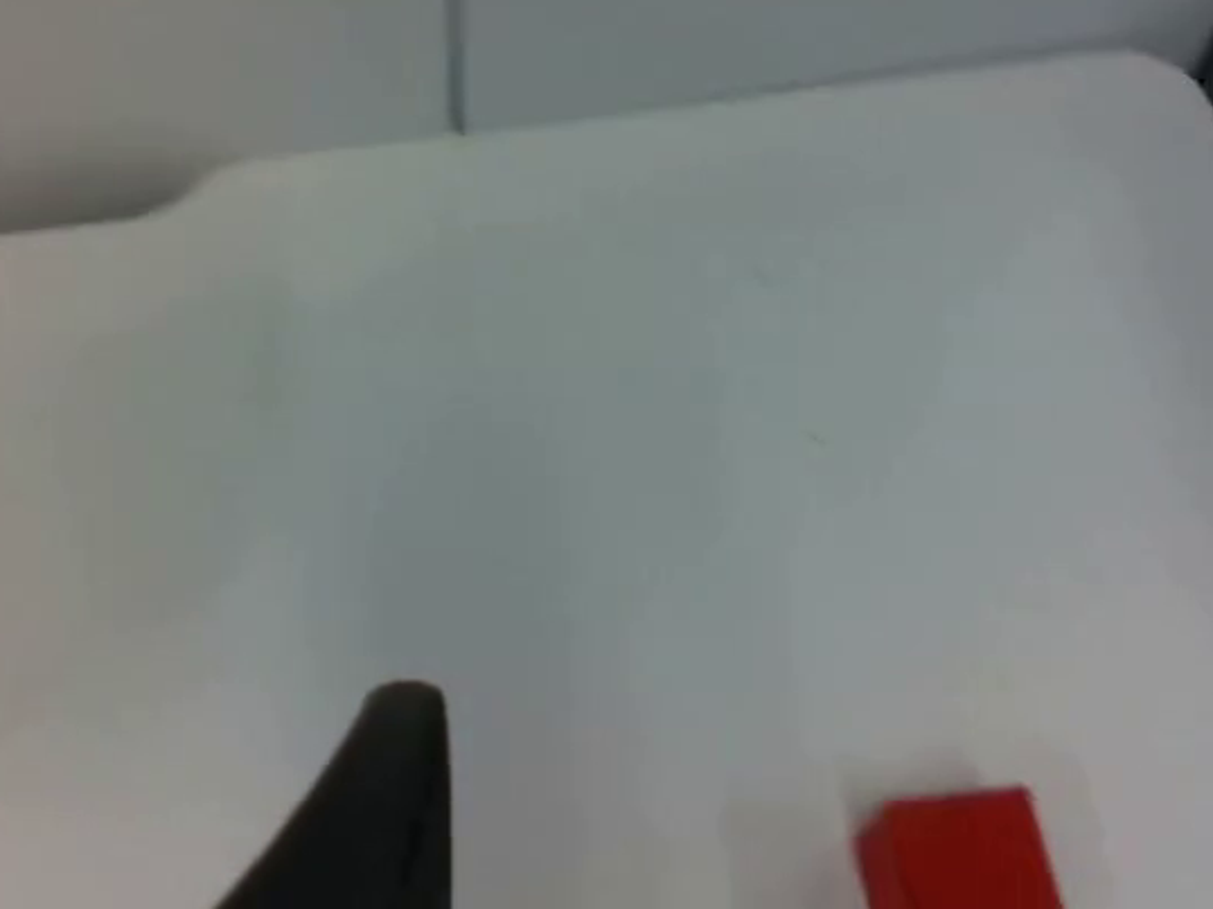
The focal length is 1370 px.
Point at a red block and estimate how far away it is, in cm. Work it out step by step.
Location: (950, 853)
Endpoints: (855, 848), (1045, 848)
Size in pixels = 1045 − 855 = 190 px
Physical size ≈ 6.5 cm
Distance = focal length × physical size / size in pixels = 1370 × 6.5 / 190 = 46.9 cm
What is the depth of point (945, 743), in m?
0.52
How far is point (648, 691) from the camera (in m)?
0.53
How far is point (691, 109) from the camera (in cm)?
69.8
